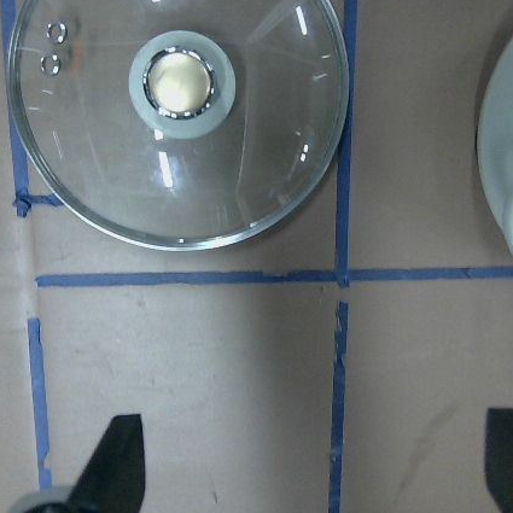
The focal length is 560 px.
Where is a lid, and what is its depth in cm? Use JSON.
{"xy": [263, 151], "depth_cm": 42.0}
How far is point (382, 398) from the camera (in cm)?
46.8
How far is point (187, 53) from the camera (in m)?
0.350
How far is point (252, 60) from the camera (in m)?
0.407
